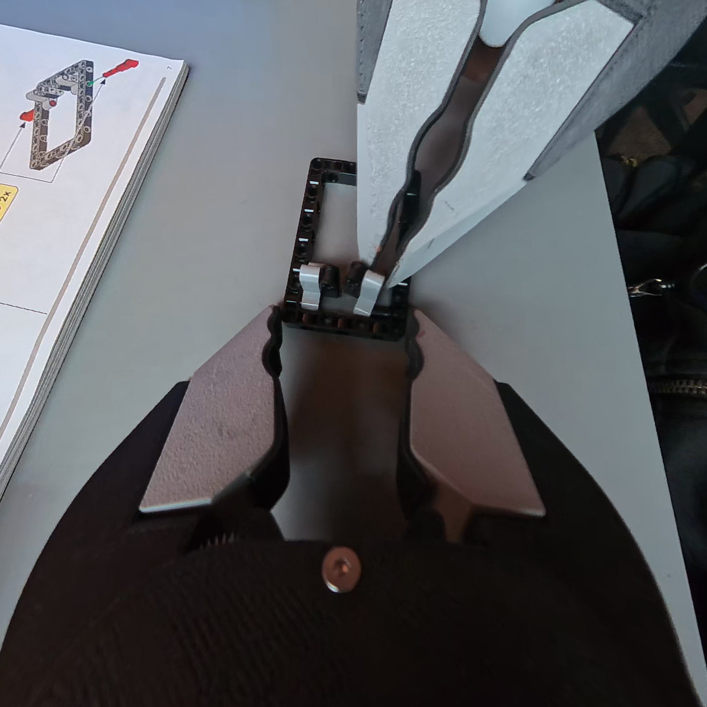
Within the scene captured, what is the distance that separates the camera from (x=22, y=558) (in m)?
0.13

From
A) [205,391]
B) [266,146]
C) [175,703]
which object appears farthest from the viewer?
[266,146]

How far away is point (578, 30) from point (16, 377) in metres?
0.23

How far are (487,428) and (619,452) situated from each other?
0.355 feet

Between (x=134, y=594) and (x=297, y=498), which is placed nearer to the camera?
(x=134, y=594)

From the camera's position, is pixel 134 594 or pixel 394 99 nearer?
pixel 134 594

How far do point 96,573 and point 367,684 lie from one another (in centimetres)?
4.5

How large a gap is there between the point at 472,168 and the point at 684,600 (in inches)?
7.21

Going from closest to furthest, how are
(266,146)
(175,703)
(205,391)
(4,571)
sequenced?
(175,703) < (205,391) < (4,571) < (266,146)

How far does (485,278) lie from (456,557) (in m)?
0.14

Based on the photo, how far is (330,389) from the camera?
0.15 metres

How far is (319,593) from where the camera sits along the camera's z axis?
0.05 meters

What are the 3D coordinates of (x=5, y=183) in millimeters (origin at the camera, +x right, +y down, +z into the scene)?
(-173, -85, 153)

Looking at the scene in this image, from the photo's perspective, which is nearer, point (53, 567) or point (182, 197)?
point (53, 567)

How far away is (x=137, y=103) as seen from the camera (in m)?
0.17

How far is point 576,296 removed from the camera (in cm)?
15.9

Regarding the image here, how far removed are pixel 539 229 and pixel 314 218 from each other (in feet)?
0.37

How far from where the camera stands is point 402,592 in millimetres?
49

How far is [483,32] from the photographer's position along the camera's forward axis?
106 millimetres

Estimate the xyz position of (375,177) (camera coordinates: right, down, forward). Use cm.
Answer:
(0.8, -6.4, 11.5)

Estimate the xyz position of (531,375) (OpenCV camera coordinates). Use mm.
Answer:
(80, 9, 151)

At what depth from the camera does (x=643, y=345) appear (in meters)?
0.17

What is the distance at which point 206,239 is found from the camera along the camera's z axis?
15.7cm
